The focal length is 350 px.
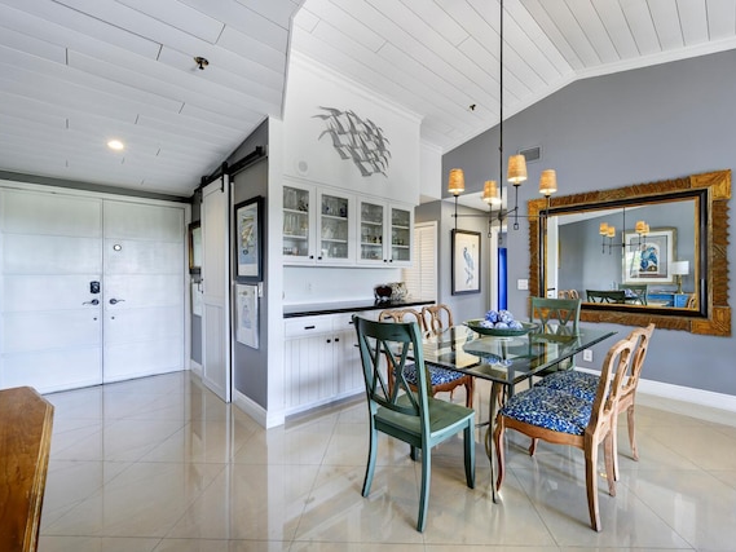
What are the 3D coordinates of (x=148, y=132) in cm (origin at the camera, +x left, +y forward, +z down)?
(175, 288, -114)

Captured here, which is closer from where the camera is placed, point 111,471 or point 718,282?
point 111,471

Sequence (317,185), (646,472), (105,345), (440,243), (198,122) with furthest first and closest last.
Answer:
(440,243) > (105,345) > (317,185) > (198,122) > (646,472)

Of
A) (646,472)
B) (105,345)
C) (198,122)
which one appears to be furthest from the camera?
(105,345)

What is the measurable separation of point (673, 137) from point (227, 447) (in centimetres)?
477

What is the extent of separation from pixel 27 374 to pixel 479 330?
4.38 meters

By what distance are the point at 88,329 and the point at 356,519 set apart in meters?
3.74

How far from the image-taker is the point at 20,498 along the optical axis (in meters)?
0.84

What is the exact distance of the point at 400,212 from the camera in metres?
4.18

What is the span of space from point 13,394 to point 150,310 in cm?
319

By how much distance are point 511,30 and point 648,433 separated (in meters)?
3.57

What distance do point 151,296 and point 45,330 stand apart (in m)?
0.98

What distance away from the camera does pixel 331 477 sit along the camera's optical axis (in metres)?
2.17

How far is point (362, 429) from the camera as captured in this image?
2818 mm

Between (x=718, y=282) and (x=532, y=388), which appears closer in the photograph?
(x=532, y=388)

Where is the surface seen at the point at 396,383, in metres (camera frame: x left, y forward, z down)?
(-0.15, 1.83, 0.56)

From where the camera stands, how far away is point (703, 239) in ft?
10.2

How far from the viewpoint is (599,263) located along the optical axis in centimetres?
380

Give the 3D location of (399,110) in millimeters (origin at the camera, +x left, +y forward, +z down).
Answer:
(-364, 4028, -1900)

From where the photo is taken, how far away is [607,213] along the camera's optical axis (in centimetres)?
373

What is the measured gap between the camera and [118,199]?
4131 millimetres

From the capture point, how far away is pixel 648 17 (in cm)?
285

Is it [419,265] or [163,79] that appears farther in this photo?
[419,265]
